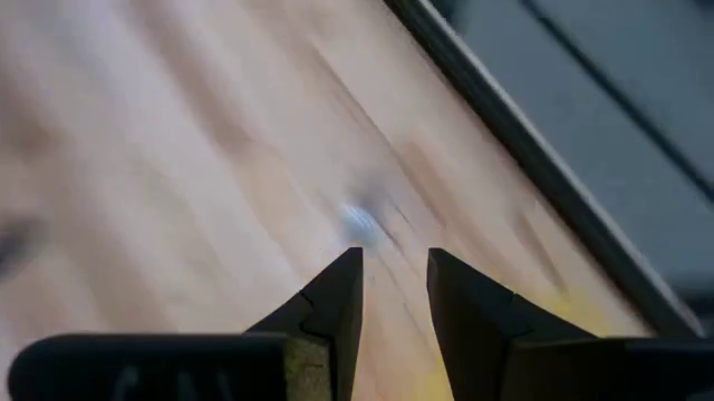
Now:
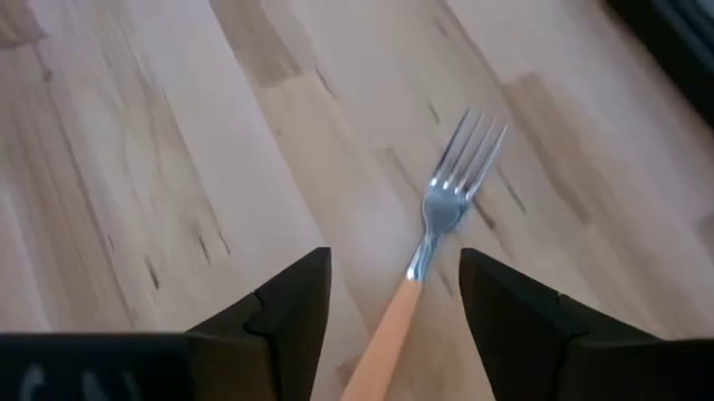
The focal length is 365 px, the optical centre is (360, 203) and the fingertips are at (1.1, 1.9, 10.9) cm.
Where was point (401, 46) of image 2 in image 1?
[315, 114]
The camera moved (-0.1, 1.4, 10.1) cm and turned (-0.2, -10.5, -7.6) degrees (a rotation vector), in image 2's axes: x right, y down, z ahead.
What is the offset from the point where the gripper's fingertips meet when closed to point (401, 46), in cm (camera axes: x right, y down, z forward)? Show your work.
Match in image 1: (315, 114)
Lens distortion: small
Without the rotation = (315, 114) rotated by (0.2, 10.5, 7.6) degrees = (394, 112)
Disparity in y = 112 − 46 = 66 px
Pixels from centre = 112 − 203 = -91 px
Depth = (focal length × move down − pixels from centre × move ahead) ÷ disparity = (365 × 1.4 − (-91) × 10.1) ÷ 66 = (511 − (-919.1)) ÷ 66 = 1430.1 ÷ 66 = 21.7 cm
Right of the camera = (x − centre x) × depth ÷ focal length = (401 − 360) × 21.7 ÷ 365 = 2.4 cm
Down from the camera = (y − centre y) × depth ÷ focal length = (46 − 203) × 21.7 ÷ 365 = -9.3 cm
From the fingertips = (right, down, depth) − fingertips = (2.4, -9.3, 21.7) − (1.1, 1.9, 10.9) = (1.3, -11.2, 10.8) cm
Between the fingers? no
